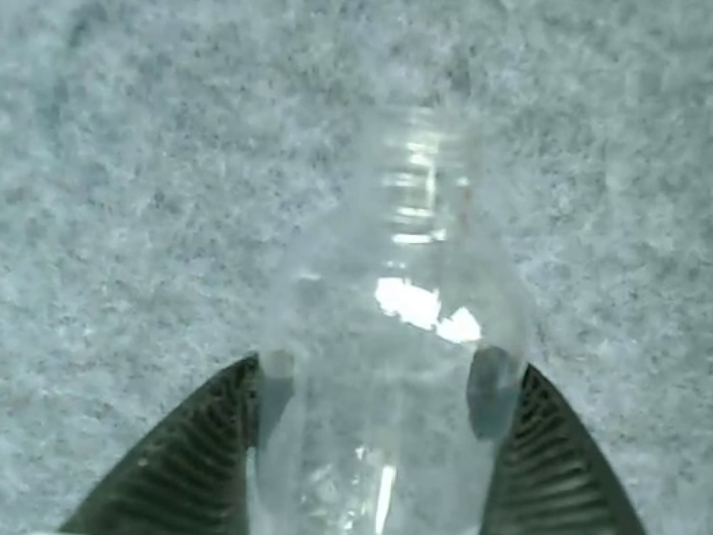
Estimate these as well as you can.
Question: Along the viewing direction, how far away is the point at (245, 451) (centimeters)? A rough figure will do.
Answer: 10 centimeters

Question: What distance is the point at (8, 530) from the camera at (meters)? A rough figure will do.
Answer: 0.15 meters

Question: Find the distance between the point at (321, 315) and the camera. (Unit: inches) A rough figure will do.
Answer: 5 inches

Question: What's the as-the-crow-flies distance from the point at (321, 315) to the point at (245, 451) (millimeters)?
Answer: 38 millimeters

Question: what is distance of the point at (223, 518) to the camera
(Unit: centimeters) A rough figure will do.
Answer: 9 centimeters

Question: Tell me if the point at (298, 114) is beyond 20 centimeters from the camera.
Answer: no

